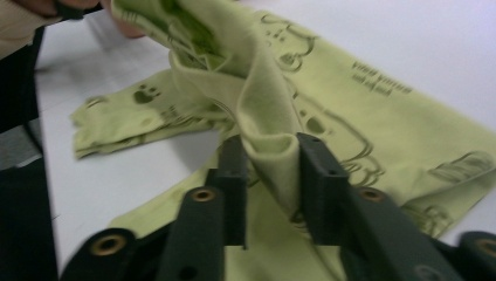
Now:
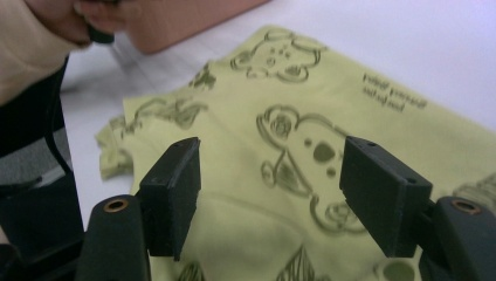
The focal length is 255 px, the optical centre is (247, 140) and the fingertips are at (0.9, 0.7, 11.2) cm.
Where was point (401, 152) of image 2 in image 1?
[386, 134]
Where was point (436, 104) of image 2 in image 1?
[421, 91]
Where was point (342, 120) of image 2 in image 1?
[332, 104]
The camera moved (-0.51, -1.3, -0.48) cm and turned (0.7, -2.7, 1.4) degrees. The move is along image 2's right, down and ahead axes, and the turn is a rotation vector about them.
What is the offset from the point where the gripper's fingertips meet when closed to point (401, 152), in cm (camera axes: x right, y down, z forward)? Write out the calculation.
Same point in image 1: (386, 134)
Lens distortion: small
Without the rotation = (386, 134) rotated by (-0.7, 2.7, -1.4) degrees = (402, 133)
Parallax in y = 133 - 152 = -19 px
Pixels from centre = 133 - 140 = -7 px
Depth = (focal length * move down - pixels from centre * move ahead) / parallax = (255 * (-1.3) - (-7) * (-0.48)) / (-19) = (-331.5 - 3.36) / (-19) = -334.86 / (-19) = 17.6 cm
Right of the camera = (x - centre x) * depth / focal length = (401 - 247) * 17.6 / 255 = 10.6 cm
Down from the camera = (y - centre y) * depth / focal length = (152 - 140) * 17.6 / 255 = 0.8 cm
From the fingertips = (right, down, depth) - fingertips = (10.6, 0.8, 17.6) - (0.9, 0.7, 11.2) = (9.7, 0.1, 6.4) cm
If I closed now, would that point be between the fingertips? no
